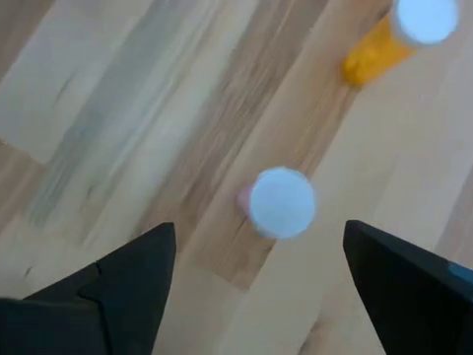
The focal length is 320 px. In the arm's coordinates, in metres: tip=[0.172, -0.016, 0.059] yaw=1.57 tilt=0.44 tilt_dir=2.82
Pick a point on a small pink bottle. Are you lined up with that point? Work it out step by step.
Small pink bottle: at (279, 201)
Where the gripper would land: (229, 222)
Offset right in the image: about 0.011 m
Offset up in the image: about 0.011 m
Image right, in the arm's axes = (cos(yaw), sin(yaw)) = (cos(1.57), sin(1.57)) = (0.001, 1.000)
Image up, in the arm's axes = (-sin(yaw), cos(yaw)) = (-1.000, 0.001)
Move = offset right * image right + offset up * image up = 0.011 * (0.001, 1.000) + 0.011 * (-1.000, 0.001) = (-0.011, 0.011) m
New position = tip + move = (0.172, -0.016) + (-0.011, 0.011) = (0.161, -0.005) m
Length of the move = sqrt((-0.011)^2 + 0.011^2) = 0.016 m
Lined up (within 0.02 m)? 0.016 < 0.02, so yes
